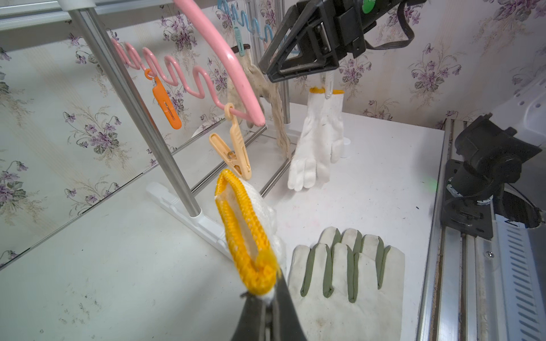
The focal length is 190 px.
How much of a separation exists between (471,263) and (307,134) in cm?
33.6

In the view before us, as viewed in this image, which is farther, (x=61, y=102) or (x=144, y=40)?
(x=144, y=40)

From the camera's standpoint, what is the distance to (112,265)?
38.6 cm

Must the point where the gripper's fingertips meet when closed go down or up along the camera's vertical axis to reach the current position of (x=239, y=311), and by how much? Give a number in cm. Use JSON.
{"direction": "down", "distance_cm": 16.2}

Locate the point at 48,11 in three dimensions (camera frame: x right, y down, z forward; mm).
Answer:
(-434, -288, 374)

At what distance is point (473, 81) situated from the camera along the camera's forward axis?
0.533 meters

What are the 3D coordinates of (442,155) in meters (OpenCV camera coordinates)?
(0.451, -0.030, 0.497)

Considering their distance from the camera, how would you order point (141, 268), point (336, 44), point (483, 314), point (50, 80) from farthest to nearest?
1. point (50, 80)
2. point (141, 268)
3. point (483, 314)
4. point (336, 44)

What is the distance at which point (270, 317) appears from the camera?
0.067 metres

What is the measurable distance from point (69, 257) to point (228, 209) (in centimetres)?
54.2

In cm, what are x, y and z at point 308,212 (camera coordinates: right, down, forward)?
(8.6, 9.2, 42.0)

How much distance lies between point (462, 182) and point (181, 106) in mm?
803

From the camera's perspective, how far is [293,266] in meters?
0.337

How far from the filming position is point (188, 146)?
67.7cm

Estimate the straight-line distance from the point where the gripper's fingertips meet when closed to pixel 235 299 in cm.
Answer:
27.5

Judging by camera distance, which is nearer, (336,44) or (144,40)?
(336,44)

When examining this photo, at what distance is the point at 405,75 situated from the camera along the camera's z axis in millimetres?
618

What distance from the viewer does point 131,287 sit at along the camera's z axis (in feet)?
1.151

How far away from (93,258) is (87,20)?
1.404ft

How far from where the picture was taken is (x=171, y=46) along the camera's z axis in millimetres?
610

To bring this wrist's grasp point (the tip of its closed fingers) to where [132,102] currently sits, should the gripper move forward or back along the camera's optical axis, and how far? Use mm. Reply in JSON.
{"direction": "forward", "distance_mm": 145}

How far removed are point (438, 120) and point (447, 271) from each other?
51.2 cm

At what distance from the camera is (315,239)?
0.375m

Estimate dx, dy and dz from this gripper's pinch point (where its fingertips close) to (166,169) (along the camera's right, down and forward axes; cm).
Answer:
(-16.2, -4.8, 20.7)

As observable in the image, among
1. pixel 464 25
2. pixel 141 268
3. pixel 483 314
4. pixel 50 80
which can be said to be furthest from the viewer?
pixel 464 25

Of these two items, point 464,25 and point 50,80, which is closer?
point 50,80

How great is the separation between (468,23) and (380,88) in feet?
0.778
